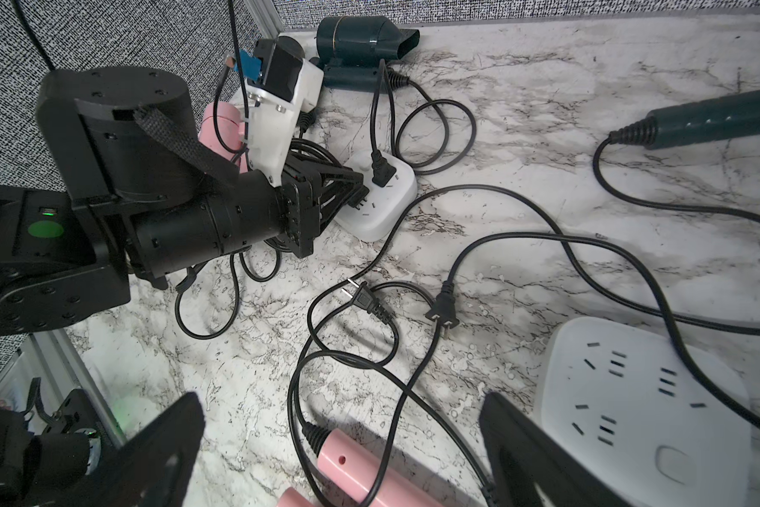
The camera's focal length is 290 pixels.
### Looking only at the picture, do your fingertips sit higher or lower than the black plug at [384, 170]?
Lower

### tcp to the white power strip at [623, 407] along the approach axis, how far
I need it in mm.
About 67 millimetres

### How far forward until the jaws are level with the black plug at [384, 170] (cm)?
About 26.7 centimetres

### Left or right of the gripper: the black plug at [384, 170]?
Right

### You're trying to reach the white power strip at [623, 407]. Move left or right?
Right

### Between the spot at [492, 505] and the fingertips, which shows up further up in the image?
The fingertips

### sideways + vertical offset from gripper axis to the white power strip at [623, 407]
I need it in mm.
Right by 187 millimetres, down by 87 millimetres

